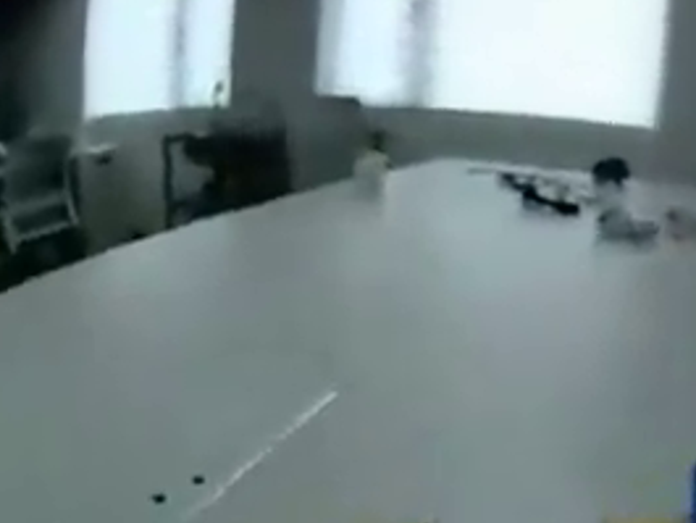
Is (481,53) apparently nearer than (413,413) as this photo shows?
No

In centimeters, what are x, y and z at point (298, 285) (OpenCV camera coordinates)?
(-6.7, 3.1, 74.3)

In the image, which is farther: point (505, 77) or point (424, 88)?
point (424, 88)

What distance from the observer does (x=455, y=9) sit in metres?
2.45

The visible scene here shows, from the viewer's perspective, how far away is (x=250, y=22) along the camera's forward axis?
310.8cm

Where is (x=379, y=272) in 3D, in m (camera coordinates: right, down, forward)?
(0.044, 0.015, 0.782)

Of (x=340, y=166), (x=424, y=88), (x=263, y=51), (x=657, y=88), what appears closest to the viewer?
(x=340, y=166)

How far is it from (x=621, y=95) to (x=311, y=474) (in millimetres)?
2297

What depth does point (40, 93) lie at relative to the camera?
449.4 cm

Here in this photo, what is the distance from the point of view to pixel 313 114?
61.93 inches

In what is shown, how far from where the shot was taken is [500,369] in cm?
50.1

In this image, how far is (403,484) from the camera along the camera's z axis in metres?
0.35

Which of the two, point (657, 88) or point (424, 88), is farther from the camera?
point (424, 88)

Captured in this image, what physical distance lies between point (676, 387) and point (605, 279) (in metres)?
0.31

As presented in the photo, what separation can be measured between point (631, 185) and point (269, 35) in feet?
7.54

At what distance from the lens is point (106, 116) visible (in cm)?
405.3

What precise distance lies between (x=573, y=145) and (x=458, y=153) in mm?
566

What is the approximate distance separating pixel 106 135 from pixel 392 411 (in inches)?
167.73

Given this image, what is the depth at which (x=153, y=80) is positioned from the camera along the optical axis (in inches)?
144.53

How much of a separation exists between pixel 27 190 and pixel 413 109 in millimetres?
2105

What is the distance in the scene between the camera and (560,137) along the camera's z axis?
233.1 centimetres

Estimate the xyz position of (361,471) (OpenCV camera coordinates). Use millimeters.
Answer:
(4, 145, 370)

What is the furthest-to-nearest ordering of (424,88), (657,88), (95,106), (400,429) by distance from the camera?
(95,106) > (424,88) > (657,88) > (400,429)
